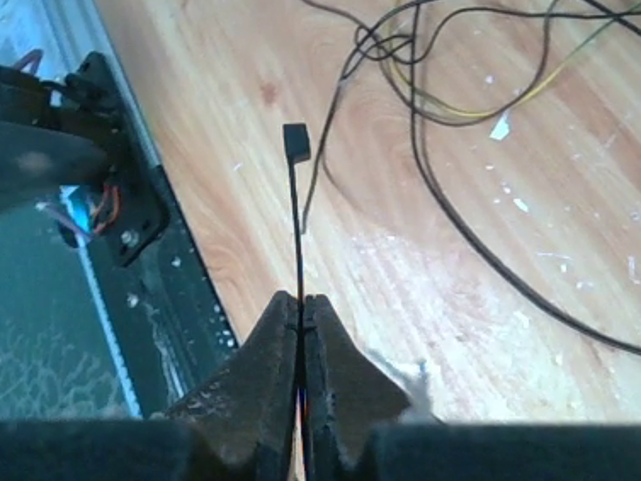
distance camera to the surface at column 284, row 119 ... 44cm
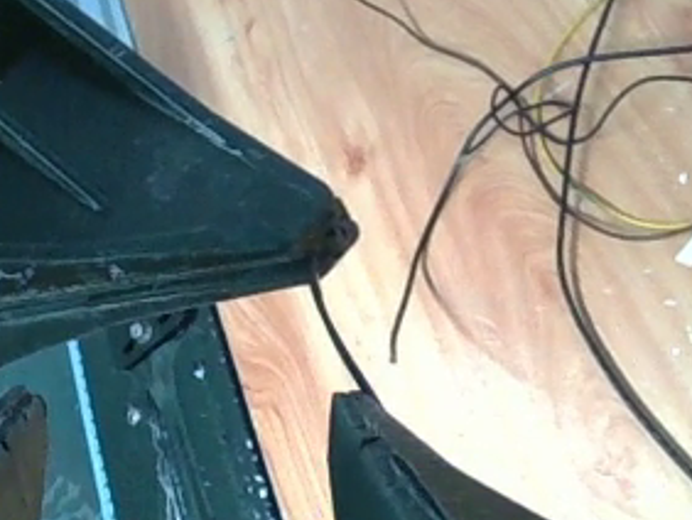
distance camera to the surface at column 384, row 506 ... 11cm
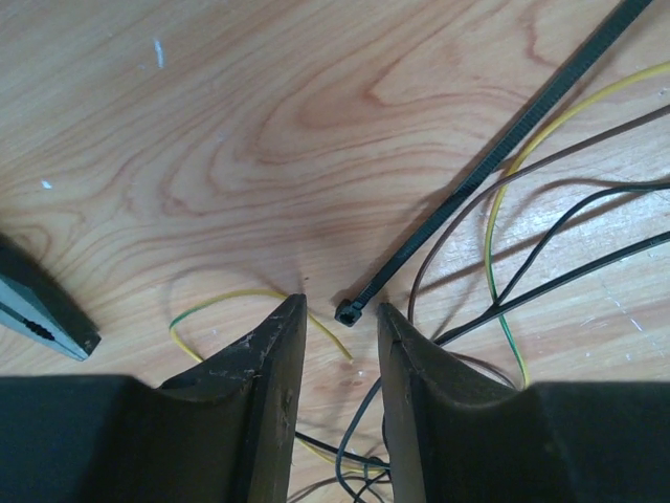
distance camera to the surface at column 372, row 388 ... 18cm
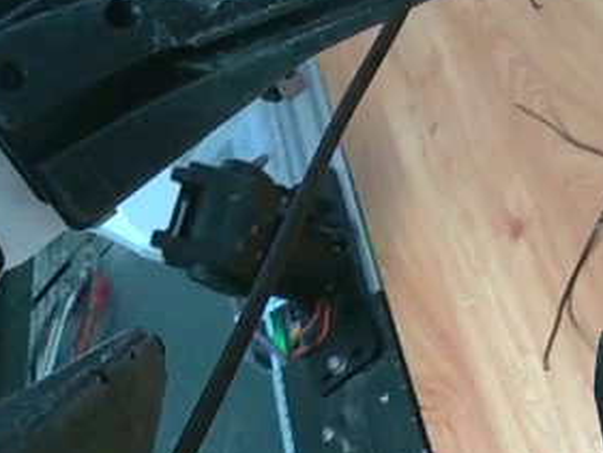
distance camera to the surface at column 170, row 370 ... 82cm
